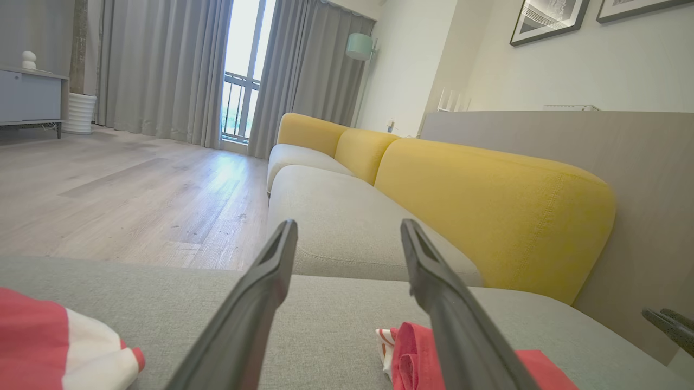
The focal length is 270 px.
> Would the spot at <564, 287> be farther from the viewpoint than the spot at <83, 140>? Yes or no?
no
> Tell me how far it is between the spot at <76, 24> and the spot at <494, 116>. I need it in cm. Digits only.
338
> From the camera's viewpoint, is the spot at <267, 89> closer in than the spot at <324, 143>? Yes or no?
no
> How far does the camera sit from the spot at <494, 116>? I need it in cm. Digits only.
126
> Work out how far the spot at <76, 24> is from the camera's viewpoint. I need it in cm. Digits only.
212
